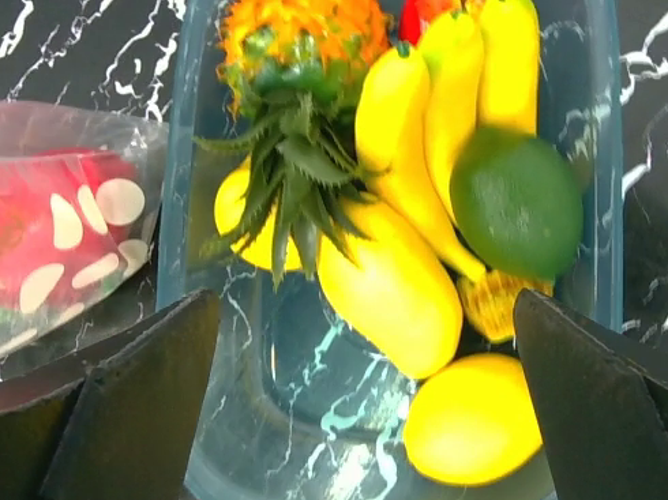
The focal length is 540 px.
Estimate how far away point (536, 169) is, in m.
0.273
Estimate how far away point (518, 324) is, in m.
0.146
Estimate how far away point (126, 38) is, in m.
0.408
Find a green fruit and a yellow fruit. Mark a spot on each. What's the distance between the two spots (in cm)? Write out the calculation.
Green fruit: pixel (515, 195), depth ≈ 27.1 cm
Yellow fruit: pixel (469, 433), depth ≈ 29.2 cm
Difference in the image plane ≈ 13.1 cm
Depth difference = 29.2 - 27.1 = 2.1 cm
Straight-line distance = √(difference in the image plane² + depth difference²) = √(13.1² + 2.1²) = 13.3 cm
